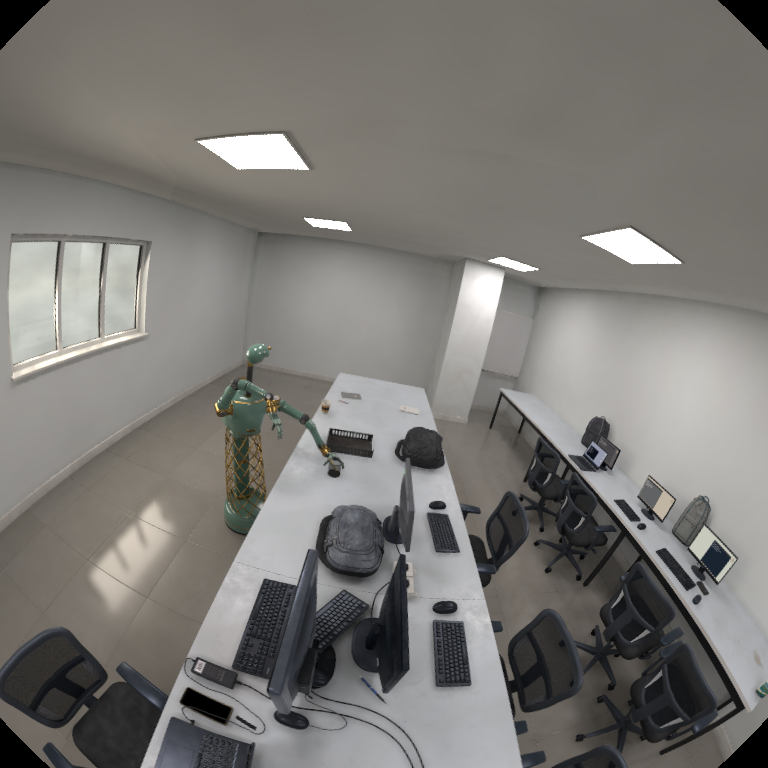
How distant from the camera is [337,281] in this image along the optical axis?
538.0 centimetres

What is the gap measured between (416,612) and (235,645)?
72.4 cm

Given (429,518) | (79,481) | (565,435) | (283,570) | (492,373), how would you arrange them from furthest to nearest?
(492,373)
(565,435)
(79,481)
(429,518)
(283,570)

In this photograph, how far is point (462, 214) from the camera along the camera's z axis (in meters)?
2.25

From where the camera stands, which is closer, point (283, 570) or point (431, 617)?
point (431, 617)

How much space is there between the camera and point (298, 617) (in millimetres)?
593

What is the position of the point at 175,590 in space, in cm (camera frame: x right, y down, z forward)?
(-135.3, 134.0, 134.2)

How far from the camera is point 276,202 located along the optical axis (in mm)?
2759

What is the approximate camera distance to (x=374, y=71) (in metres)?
0.65

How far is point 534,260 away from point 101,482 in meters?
5.20

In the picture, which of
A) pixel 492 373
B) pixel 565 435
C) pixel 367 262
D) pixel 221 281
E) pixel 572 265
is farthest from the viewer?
pixel 492 373

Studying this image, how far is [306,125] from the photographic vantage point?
1.09 meters

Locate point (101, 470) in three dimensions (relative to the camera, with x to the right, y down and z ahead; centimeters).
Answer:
(-276.3, 84.6, 200.8)

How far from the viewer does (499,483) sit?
11.388ft

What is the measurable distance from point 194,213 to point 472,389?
5.00 meters

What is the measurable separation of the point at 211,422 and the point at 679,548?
5.06m

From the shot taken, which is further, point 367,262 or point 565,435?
point 367,262

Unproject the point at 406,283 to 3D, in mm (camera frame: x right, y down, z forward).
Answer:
(409, -1828, 5366)

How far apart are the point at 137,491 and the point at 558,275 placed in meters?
5.43

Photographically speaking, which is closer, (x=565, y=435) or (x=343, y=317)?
(x=565, y=435)

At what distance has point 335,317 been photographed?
18.312 ft

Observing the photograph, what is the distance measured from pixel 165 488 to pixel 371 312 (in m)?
4.42

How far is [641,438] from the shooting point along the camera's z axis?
92.87 inches
